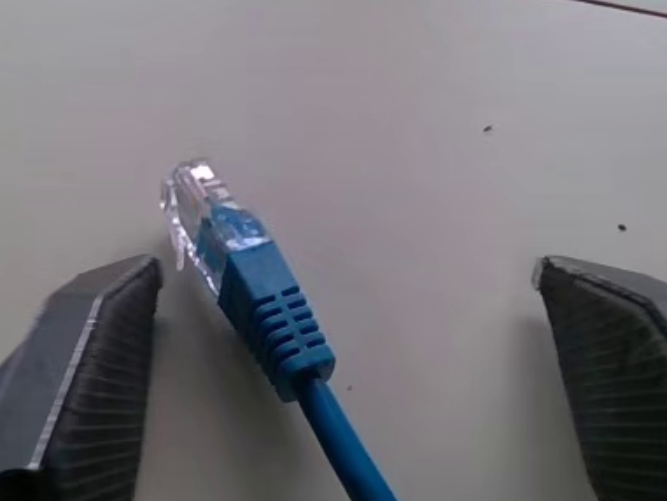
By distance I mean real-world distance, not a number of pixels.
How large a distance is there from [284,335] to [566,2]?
122mm

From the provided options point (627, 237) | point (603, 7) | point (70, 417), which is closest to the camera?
point (70, 417)

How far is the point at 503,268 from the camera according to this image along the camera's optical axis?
0.384 ft

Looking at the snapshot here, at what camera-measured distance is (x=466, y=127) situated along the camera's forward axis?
13.7 cm

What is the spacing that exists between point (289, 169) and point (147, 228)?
0.091ft

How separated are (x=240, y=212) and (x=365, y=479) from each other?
1.61 inches

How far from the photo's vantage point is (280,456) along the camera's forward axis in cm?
9.5

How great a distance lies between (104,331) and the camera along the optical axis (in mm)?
73

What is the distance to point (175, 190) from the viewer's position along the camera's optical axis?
109 millimetres

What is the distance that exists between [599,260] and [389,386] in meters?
0.043

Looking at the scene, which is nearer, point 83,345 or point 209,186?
point 83,345

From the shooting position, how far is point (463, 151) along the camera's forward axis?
133 millimetres

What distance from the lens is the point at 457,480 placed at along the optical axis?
96mm

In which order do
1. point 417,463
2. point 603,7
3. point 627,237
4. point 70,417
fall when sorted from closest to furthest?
1. point 70,417
2. point 417,463
3. point 627,237
4. point 603,7

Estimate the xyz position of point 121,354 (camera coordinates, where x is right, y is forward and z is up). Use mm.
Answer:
(-25, 78, -12)

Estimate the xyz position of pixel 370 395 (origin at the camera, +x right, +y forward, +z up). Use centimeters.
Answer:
(0.5, 10.2, -2.1)

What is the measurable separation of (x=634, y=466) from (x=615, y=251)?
5.0cm

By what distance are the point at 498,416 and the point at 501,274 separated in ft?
0.080

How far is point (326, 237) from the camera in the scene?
4.60 inches

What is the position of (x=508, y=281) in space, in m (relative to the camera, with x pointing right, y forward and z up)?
(0.028, 0.116, -0.005)

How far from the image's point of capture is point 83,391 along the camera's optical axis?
0.064 m

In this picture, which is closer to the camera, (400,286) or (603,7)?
(400,286)

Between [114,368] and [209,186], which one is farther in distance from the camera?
[209,186]
